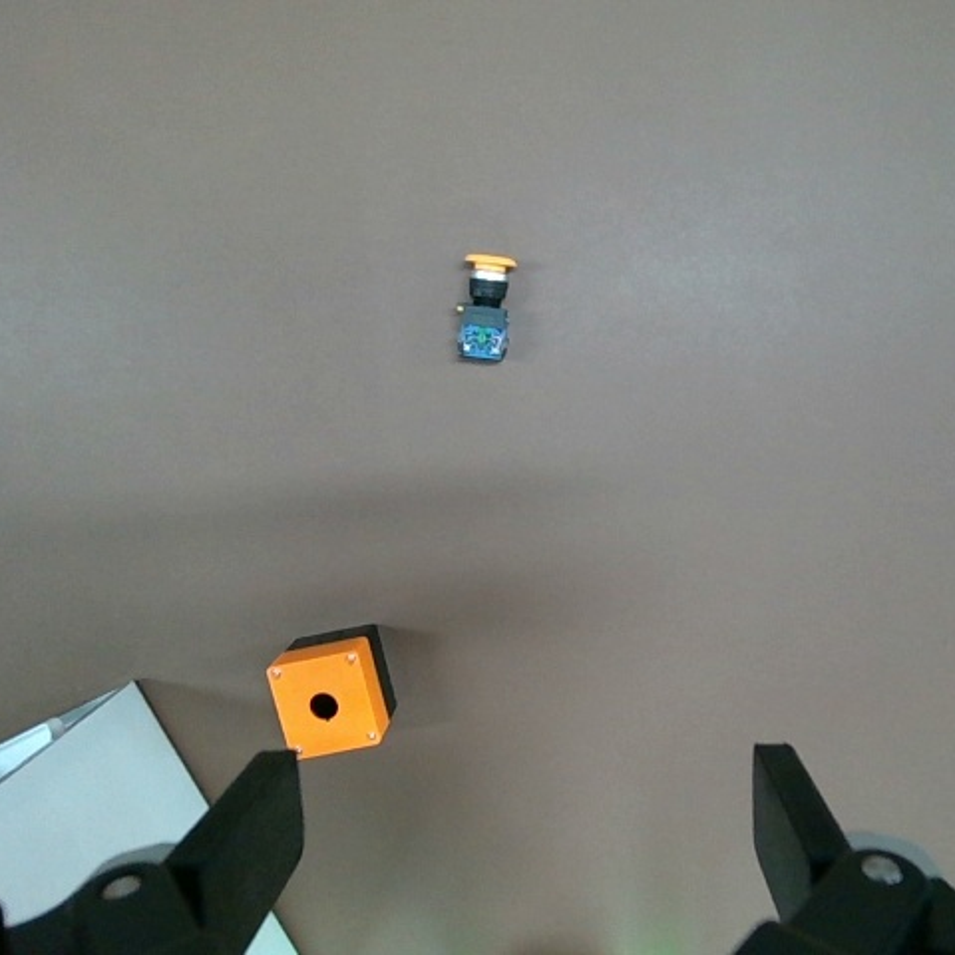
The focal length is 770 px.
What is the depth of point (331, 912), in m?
0.68
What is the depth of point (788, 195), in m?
0.59
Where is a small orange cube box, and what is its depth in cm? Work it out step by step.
Pixel: (331, 685)
Edges: (275, 704), (388, 681)
Size in pixels = √((388 − 275)² + (704 − 681)²) = 115 px
Physical size ≈ 8.6 cm
Depth = focal length × physical size / size in pixels = 770 × 8.6 / 115 = 57.6 cm
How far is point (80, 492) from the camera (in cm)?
61.7
